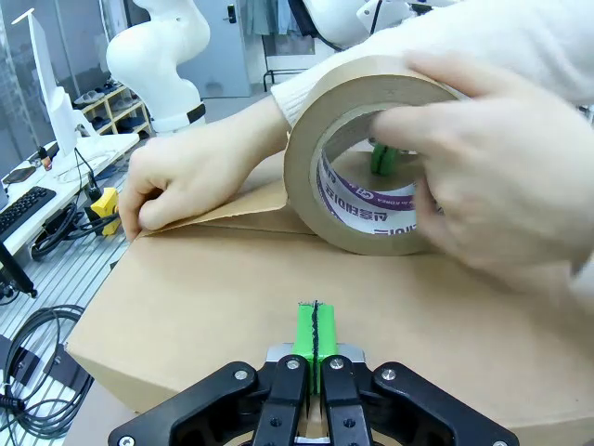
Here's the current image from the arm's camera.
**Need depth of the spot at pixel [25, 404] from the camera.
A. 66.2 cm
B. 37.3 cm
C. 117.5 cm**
B.

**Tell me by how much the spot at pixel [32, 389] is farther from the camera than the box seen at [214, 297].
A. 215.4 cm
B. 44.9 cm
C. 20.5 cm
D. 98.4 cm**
C.

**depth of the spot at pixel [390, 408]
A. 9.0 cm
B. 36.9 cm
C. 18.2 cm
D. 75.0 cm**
A.

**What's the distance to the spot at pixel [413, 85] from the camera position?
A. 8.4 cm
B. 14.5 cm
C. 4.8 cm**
B.

